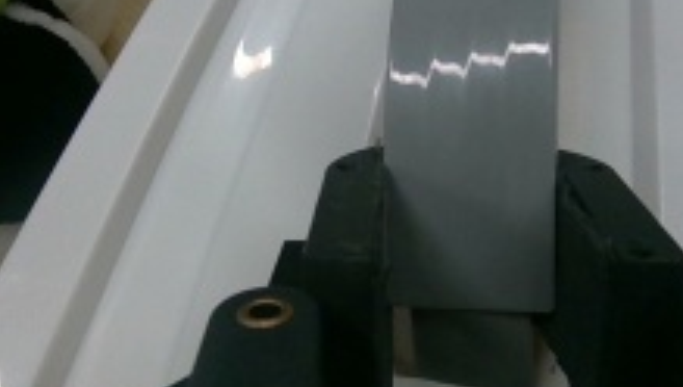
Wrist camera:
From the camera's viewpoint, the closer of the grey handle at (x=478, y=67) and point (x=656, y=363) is point (x=656, y=363).
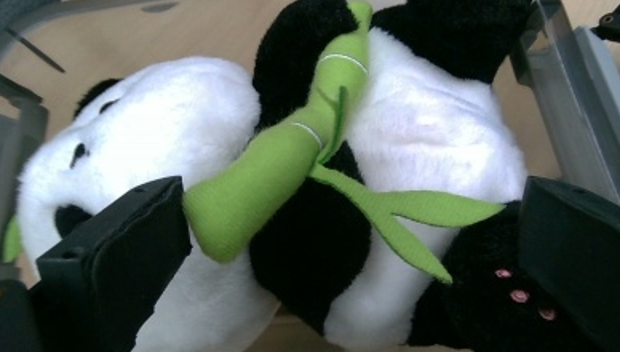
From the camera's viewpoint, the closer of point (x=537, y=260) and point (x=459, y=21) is point (x=537, y=260).
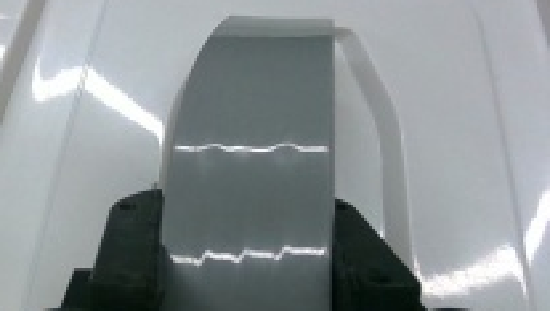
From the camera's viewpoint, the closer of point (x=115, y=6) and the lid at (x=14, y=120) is the lid at (x=14, y=120).
